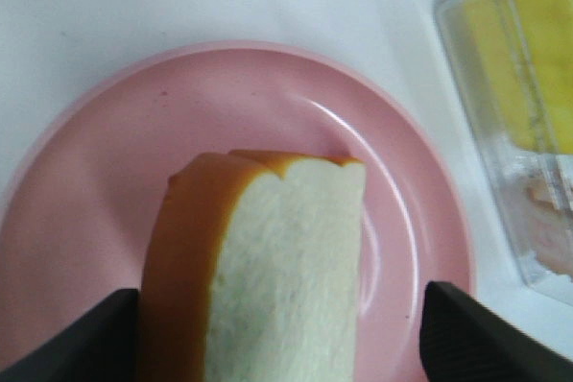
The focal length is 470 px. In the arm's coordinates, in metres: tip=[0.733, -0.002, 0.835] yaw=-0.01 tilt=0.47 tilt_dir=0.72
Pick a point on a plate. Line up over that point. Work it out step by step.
Plate: pixel (76, 220)
Where the gripper would land: (201, 253)
Offset right in the picture ≈ -0.050 m
Offset up in the picture ≈ 0.016 m
Picture right, in the arm's axes = (cos(yaw), sin(yaw)) = (cos(-0.01), sin(-0.01)) = (1.000, -0.010)
Picture up, in the arm's axes = (-sin(yaw), cos(yaw)) = (0.010, 1.000)
Move = offset right * picture right + offset up * picture up = -0.050 * (1.000, -0.010) + 0.016 * (0.010, 1.000) = (-0.050, 0.017) m
Goal = tip + move = (0.733, -0.002) + (-0.050, 0.017) = (0.683, 0.015) m
Length of the move = sqrt((-0.050)^2 + 0.017^2) = 0.053 m
Already lined up (within 0.02 m)? 0.053 >= 0.02, so no
